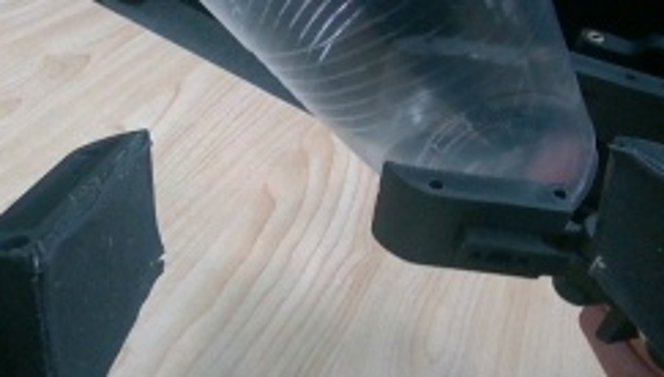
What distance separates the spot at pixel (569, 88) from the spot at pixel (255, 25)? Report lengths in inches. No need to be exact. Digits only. 3
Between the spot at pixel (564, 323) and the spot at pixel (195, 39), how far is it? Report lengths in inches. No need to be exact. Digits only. 46
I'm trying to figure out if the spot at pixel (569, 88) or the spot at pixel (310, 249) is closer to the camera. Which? spot at pixel (569, 88)
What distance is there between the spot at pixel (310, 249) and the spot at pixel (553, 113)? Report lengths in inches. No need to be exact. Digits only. 9
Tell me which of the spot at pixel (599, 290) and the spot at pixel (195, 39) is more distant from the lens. spot at pixel (195, 39)
